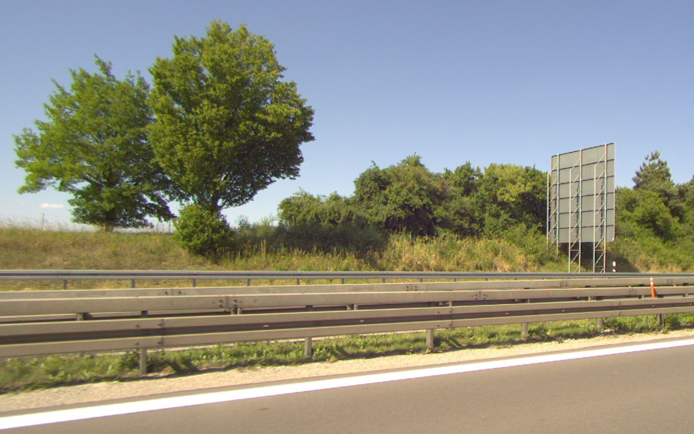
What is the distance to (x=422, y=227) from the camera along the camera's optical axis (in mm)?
30980

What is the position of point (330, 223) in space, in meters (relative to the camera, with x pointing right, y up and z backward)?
(-0.82, -0.35, -26.89)

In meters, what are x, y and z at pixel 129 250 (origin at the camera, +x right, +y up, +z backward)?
(-9.03, -1.39, -22.07)

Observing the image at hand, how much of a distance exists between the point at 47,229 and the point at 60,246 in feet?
6.32

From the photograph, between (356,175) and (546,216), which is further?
(546,216)

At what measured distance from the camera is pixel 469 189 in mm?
37270

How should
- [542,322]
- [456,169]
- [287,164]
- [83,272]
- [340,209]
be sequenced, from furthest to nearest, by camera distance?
[456,169]
[340,209]
[287,164]
[83,272]
[542,322]

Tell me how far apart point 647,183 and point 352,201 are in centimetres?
3114

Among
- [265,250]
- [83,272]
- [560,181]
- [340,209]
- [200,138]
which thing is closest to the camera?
[83,272]

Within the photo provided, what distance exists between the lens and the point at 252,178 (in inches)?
913

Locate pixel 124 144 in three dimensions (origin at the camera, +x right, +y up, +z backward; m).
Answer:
(-10.64, 3.30, -25.71)

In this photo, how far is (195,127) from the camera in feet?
74.9

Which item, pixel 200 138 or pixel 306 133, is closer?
pixel 200 138

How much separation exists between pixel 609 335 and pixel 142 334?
7.75 metres

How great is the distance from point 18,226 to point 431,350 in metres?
20.6

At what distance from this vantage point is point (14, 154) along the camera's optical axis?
83.5 ft

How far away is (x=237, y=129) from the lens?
22.3m

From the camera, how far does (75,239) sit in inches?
857

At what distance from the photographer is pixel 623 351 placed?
724 cm

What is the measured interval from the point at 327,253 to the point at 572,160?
61.5 ft

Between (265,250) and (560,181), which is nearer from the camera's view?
(265,250)

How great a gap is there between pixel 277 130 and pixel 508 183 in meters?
18.3

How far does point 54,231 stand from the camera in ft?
72.6
